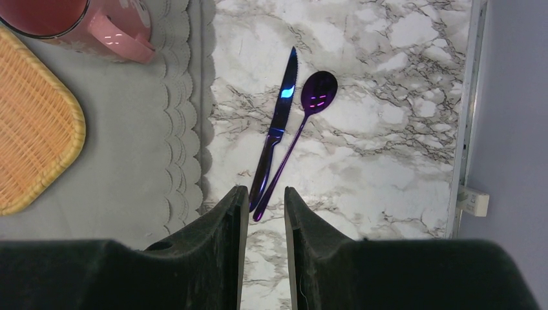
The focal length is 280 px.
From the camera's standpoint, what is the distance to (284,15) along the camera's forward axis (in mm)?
338

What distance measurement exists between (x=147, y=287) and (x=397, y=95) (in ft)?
1.209

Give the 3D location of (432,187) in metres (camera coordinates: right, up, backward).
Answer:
(0.209, -0.041, -0.371)

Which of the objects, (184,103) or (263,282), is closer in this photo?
(184,103)

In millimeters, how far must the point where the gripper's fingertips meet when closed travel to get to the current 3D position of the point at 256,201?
228

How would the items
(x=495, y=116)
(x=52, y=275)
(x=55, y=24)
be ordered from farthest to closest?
(x=495, y=116) > (x=55, y=24) > (x=52, y=275)

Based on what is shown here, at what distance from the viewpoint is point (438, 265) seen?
1.25 inches

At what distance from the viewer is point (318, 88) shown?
329mm

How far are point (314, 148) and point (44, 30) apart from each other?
290 millimetres

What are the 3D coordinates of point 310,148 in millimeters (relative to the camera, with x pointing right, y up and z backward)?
(45, 10, -363)

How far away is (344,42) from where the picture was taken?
343mm

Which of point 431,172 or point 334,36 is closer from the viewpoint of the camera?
point 334,36

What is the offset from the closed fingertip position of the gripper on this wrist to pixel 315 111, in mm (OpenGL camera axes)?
(54, 75, -198)

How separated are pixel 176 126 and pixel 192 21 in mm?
126

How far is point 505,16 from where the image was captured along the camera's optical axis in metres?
0.343

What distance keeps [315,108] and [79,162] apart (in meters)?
0.305

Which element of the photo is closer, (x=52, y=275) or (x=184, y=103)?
(x=52, y=275)

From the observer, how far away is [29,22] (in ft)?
0.744

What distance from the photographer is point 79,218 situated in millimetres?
362

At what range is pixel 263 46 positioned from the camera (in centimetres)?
34.3

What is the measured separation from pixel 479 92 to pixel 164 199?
43.8cm

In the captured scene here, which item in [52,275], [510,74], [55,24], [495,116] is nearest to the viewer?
[52,275]

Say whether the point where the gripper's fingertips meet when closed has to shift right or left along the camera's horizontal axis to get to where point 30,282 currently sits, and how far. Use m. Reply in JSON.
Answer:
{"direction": "left", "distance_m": 0.022}

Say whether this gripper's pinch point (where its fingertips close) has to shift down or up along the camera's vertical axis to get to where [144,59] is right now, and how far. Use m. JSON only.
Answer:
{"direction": "up", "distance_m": 0.109}

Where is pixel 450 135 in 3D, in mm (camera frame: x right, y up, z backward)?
(227, 27, -360)

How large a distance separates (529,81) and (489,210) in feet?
0.549

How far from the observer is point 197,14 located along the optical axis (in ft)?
1.090
